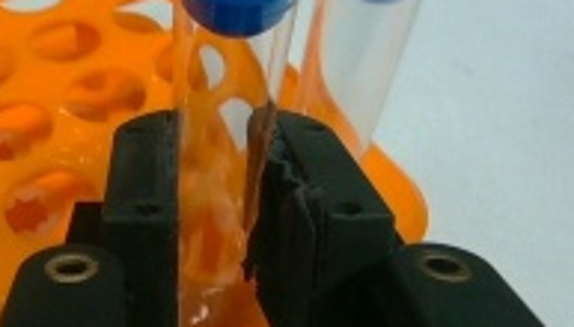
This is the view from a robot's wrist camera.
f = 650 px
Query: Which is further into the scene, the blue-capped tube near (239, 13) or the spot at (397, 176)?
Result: The spot at (397, 176).
